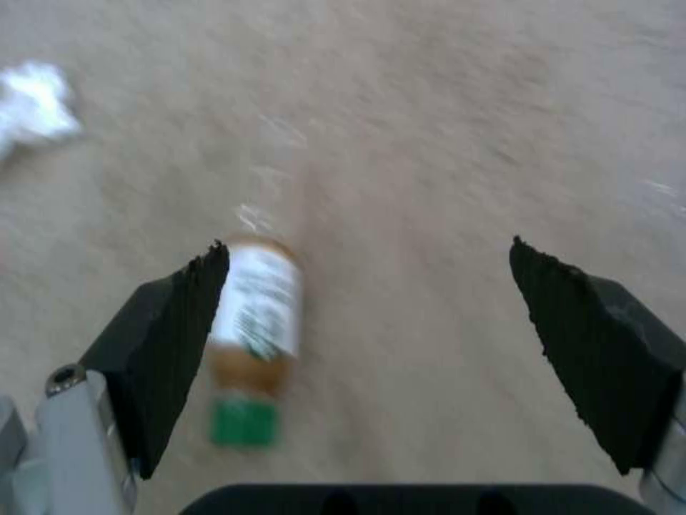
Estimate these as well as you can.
Pixel column 347, row 238 is how far from the camera? (Unit: cm)
Answer: I'd estimate 27.4 cm.
Pixel column 545, row 144 is how far from the camera? (Unit: cm)
Answer: I'd estimate 29.7 cm.
Pixel column 427, row 81 is how far from the camera? (Unit: cm)
Answer: I'd estimate 32.6 cm.
Pixel column 513, row 86 is how far from the camera? (Unit: cm)
Answer: I'd estimate 32.0 cm.
Pixel column 584, row 91 is how far from the camera? (Unit: cm)
Answer: I'd estimate 31.5 cm.
Pixel column 208, row 153 is how far from the camera? (Unit: cm)
Answer: I'd estimate 30.7 cm.
Where along the depth axis is pixel column 259, row 207, counting from the camera? (Unit: cm)
Answer: Its depth is about 28.6 cm.
